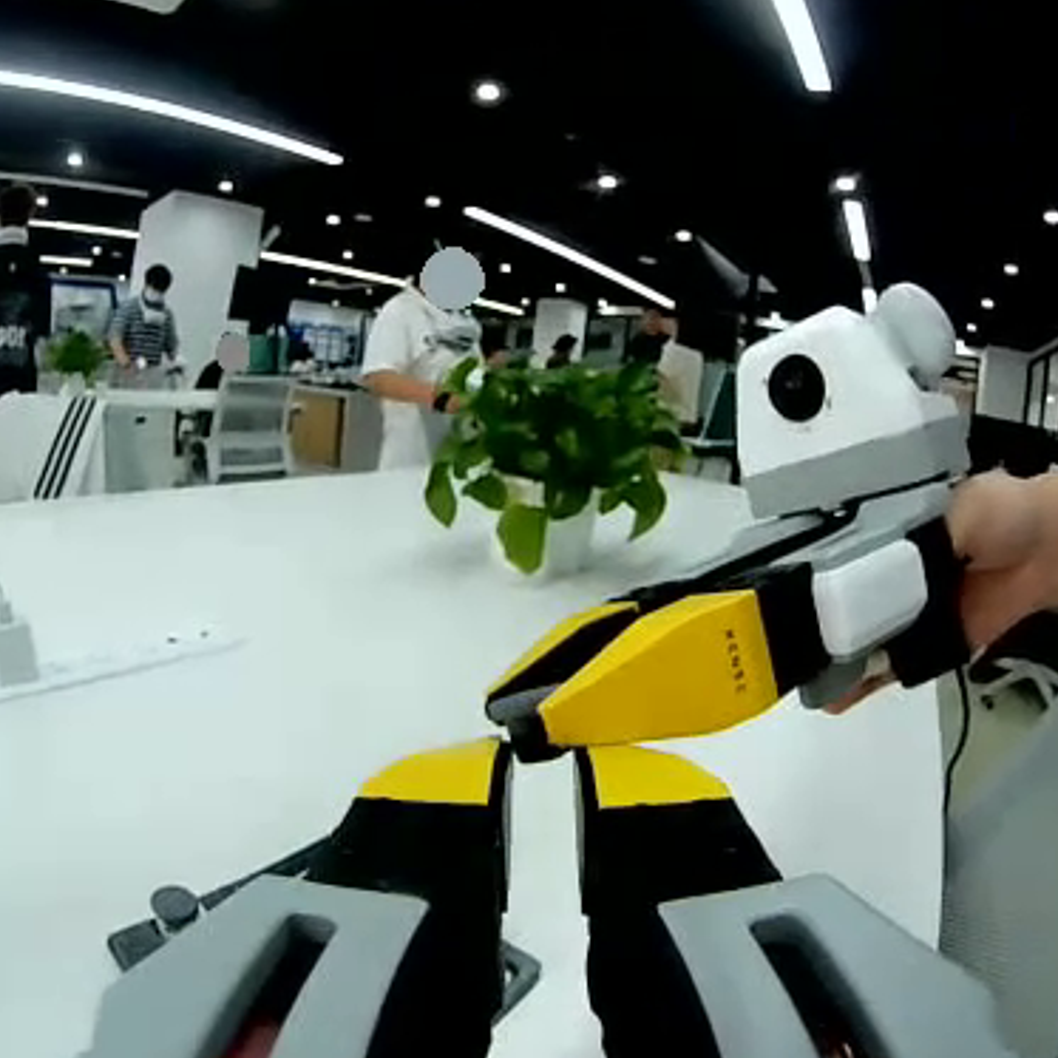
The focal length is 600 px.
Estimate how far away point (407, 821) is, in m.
0.078
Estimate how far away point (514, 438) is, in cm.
71.3
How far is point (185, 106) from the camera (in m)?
2.757
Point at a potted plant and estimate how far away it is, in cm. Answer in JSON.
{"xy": [551, 449], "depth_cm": 71.7}
